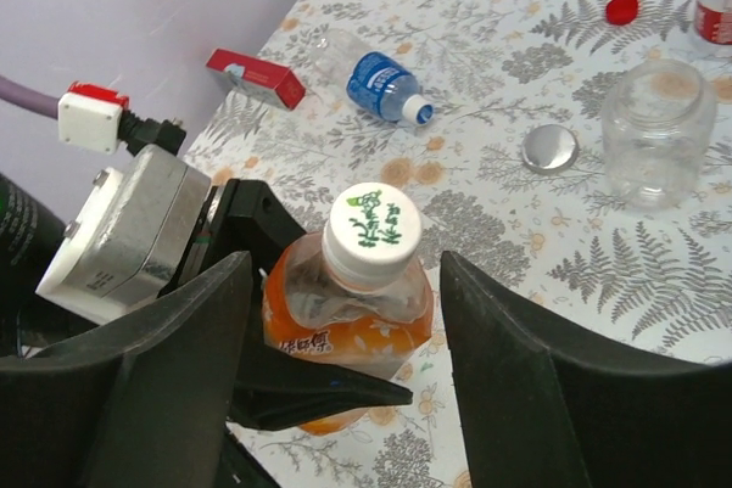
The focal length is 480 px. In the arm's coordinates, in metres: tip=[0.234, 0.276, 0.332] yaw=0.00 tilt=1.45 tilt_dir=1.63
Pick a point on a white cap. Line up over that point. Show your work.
White cap: at (370, 239)
Spot straight below the gripper: (348, 267)
Error right in the image: about 0.011 m
Error up in the image: about 0.004 m
Image right, in the arm's axes = (cos(yaw), sin(yaw)) = (cos(0.00), sin(0.00)) = (1.000, 0.000)
Image up, in the arm's axes = (-sin(yaw), cos(yaw)) = (0.000, 1.000)
Move = error right * image right + error up * image up = 0.011 * (1.000, 0.000) + 0.004 * (0.000, 1.000) = (0.011, 0.004) m
Target = tip + move = (0.234, 0.276) + (0.011, 0.004) = (0.245, 0.280) m
Distance to move = sqrt(0.011^2 + 0.004^2) = 0.012 m
Lined up to begin with (within 0.02 m)? 0.012 < 0.02, so yes
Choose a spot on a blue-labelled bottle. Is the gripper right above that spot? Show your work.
Blue-labelled bottle: at (376, 82)
Spot straight below the gripper: (348, 267)
Error right in the image: about -0.091 m, after correcting for the viewing angle (in raw pixels, the point is right of the landing spot)
Error up in the image: about 0.351 m
Image right, in the arm's axes = (cos(yaw), sin(yaw)) = (cos(0.00), sin(0.00)) = (1.000, 0.000)
Image up, in the arm's axes = (-sin(yaw), cos(yaw)) = (0.000, 1.000)
Move = error right * image right + error up * image up = -0.091 * (1.000, 0.000) + 0.351 * (0.000, 1.000) = (-0.091, 0.351) m
Target = tip + move = (0.234, 0.276) + (-0.091, 0.351) = (0.143, 0.627) m
Distance to move = sqrt((-0.091)^2 + 0.351^2) = 0.363 m
Lined up (within 0.02 m)? 0.363 >= 0.02, so no
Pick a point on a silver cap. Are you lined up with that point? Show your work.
Silver cap: at (549, 147)
Spot straight below the gripper: (348, 267)
Error right in the image: about 0.068 m
Error up in the image: about 0.234 m
Image right, in the arm's axes = (cos(yaw), sin(yaw)) = (cos(0.00), sin(0.00)) = (1.000, 0.000)
Image up, in the arm's axes = (-sin(yaw), cos(yaw)) = (0.000, 1.000)
Move = error right * image right + error up * image up = 0.068 * (1.000, 0.000) + 0.234 * (0.000, 1.000) = (0.068, 0.234) m
Target = tip + move = (0.234, 0.276) + (0.068, 0.234) = (0.302, 0.510) m
Distance to move = sqrt(0.068^2 + 0.234^2) = 0.244 m
Lined up (within 0.02 m)? 0.244 >= 0.02, so no
